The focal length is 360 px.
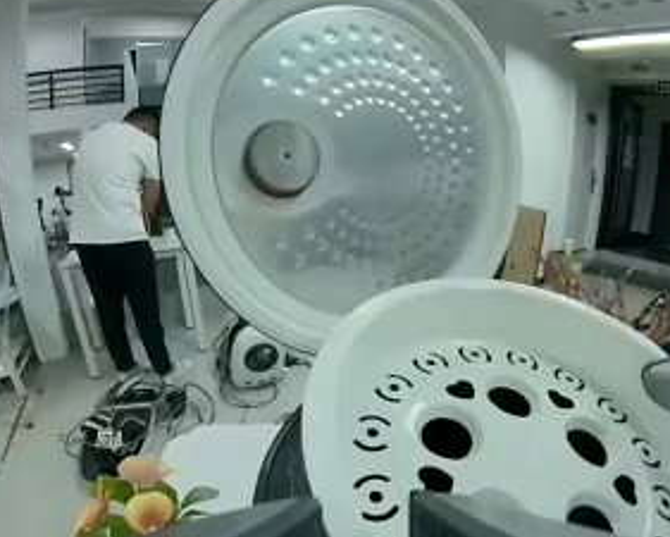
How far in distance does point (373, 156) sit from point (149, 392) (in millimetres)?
1807

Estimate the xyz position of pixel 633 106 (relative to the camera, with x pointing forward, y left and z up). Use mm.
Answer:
(3955, -4039, 2422)

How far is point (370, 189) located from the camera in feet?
0.786

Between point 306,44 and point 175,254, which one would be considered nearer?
point 306,44

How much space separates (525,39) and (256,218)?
153.38 inches

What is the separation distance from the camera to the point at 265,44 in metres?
0.195

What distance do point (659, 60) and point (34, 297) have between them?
236.96 inches

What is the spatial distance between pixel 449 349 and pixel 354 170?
0.127m

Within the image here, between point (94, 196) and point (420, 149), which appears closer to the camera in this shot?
point (420, 149)

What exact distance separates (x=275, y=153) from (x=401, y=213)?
99 mm

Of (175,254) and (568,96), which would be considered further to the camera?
(568,96)

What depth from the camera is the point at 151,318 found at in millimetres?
1834

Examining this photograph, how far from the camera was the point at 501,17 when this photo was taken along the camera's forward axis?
2756 millimetres

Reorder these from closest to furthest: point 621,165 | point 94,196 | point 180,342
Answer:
point 94,196
point 180,342
point 621,165

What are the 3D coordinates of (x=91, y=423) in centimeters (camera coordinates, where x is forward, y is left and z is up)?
(130.8, 106.0, -62.8)

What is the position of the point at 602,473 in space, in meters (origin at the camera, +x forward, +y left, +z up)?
(0.135, -0.135, -0.100)

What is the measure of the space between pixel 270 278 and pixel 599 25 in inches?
160.19

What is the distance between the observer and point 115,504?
8.15 inches

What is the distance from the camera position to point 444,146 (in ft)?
0.851

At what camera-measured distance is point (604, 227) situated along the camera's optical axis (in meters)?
4.326

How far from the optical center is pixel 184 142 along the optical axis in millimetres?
176

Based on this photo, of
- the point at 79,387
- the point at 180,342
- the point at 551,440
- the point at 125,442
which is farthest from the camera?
the point at 180,342

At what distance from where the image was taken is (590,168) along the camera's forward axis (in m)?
3.933
